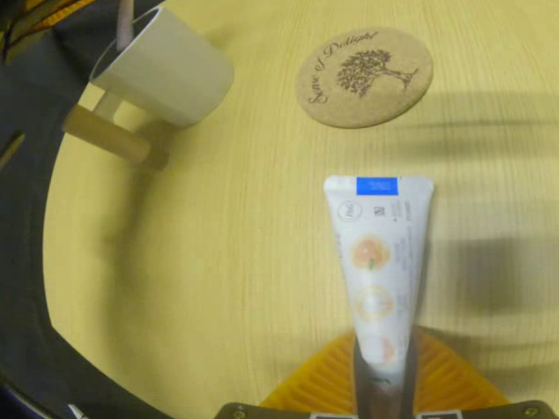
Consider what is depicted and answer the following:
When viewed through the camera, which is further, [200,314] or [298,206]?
[200,314]

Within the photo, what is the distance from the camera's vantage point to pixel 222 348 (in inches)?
7.47

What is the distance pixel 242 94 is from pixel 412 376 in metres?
0.239

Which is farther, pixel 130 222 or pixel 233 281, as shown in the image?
pixel 130 222

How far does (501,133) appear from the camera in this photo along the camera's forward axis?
121 mm

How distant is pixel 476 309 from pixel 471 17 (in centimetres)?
22.8

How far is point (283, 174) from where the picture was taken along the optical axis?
0.186 m

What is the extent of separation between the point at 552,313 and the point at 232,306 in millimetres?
190

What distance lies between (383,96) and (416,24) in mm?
85

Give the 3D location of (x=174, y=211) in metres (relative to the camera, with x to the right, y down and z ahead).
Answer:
(-0.088, 0.002, 0.235)

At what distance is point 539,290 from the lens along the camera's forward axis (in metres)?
0.097

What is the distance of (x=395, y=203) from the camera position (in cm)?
12.1

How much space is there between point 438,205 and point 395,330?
74 mm

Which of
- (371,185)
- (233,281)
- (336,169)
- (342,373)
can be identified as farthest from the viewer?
(233,281)

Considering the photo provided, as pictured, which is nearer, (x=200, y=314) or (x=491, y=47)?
(x=491, y=47)

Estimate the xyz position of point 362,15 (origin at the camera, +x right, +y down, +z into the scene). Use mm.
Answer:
(50, -181, 189)

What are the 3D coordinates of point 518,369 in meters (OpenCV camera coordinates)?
(0.111, 0.096, 0.092)

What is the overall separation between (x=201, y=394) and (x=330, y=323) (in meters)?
0.150

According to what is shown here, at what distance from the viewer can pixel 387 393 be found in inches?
4.20

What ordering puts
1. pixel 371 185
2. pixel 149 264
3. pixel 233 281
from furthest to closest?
pixel 149 264, pixel 233 281, pixel 371 185

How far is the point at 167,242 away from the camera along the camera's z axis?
0.234 meters

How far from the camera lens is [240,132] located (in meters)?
0.215

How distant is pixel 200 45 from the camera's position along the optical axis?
0.640 feet
